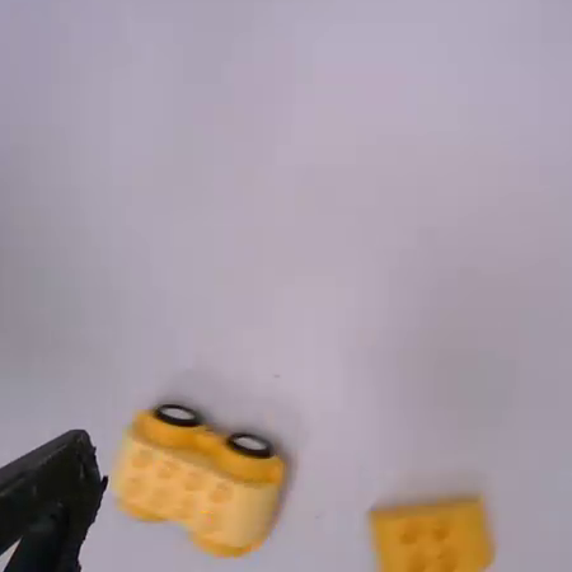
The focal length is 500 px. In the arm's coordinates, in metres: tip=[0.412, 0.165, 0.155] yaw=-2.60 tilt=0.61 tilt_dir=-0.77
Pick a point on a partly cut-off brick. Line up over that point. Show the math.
Partly cut-off brick: pixel (434, 539)
Where the gripper would land: (402, 377)
Offset right in the picture: about 0.015 m
Offset up in the picture: about -0.080 m
Picture right, in the arm's axes = (cos(yaw), sin(yaw)) = (cos(-2.60), sin(-2.60)) = (-0.857, -0.516)
Picture up, in the arm's axes = (-sin(yaw), cos(yaw)) = (0.516, -0.857)
Move = offset right * picture right + offset up * picture up = 0.015 * (-0.857, -0.516) + (-0.080) * (0.516, -0.857) = (-0.054, 0.061) m
Target = tip + move = (0.412, 0.165) + (-0.054, 0.061) = (0.358, 0.226) m
Length of the move = sqrt((-0.054)^2 + 0.061^2) = 0.081 m
Lined up already (within 0.02 m)? 0.081 >= 0.02, so no
